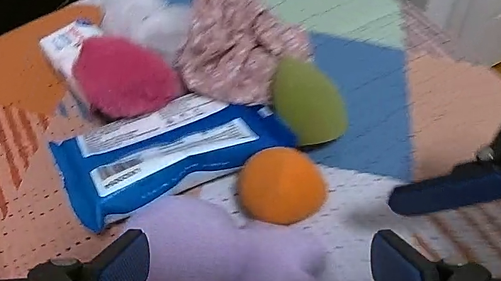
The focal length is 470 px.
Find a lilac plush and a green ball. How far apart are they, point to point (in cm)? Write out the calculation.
Lilac plush: pixel (213, 272), depth ≈ 20.4 cm
Green ball: pixel (307, 99), depth ≈ 27.0 cm
Gap in the image plane ≈ 9.5 cm
Depth gap = 27.0 - 20.4 = 6.6 cm
Straight-line distance = √(gap in the image plane² + depth gap²) = √(9.5² + 6.6²) = 11.6 cm
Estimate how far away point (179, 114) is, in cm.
28.4
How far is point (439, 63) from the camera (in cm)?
33.9
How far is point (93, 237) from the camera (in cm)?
25.1
